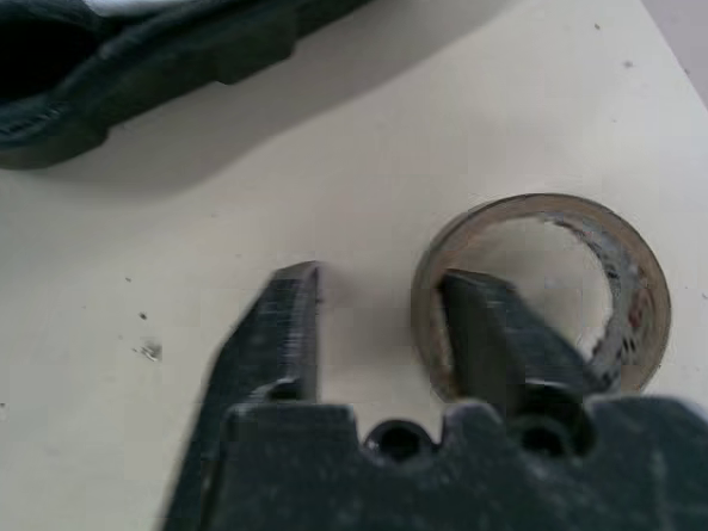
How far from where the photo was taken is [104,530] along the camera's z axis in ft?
0.323

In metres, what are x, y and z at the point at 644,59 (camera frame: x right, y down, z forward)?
(0.076, -0.054, 0.123)

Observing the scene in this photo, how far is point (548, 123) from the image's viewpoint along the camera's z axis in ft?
0.384

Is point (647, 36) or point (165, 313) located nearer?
point (165, 313)

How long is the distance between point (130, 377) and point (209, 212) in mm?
39

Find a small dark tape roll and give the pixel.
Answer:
[628, 283]

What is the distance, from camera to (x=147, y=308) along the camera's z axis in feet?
0.331

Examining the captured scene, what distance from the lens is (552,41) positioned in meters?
0.119

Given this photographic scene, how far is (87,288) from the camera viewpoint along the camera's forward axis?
9.9 centimetres

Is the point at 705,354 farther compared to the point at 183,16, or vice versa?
the point at 705,354

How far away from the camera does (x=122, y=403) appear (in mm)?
100

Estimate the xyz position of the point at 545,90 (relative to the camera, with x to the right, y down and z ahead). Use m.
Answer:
(0.048, -0.044, 0.118)

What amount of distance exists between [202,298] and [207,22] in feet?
0.179

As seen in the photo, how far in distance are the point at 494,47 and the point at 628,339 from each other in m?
0.076

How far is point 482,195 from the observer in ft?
0.370

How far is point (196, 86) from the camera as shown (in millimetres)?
100

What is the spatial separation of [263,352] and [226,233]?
4.1 centimetres

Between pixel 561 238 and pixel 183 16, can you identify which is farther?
pixel 561 238
